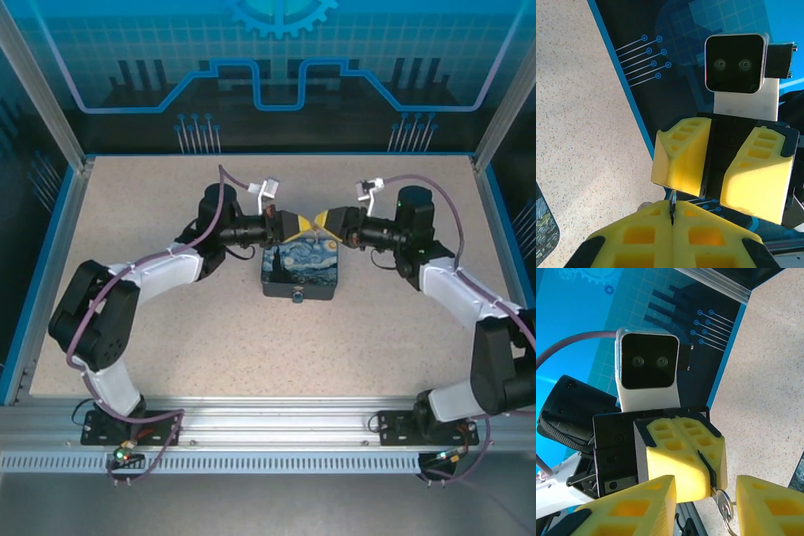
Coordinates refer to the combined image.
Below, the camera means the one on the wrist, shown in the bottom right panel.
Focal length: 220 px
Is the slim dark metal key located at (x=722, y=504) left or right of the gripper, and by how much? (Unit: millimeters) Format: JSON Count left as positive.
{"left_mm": -8}
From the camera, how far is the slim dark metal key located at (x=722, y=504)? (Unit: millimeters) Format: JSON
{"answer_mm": 105}
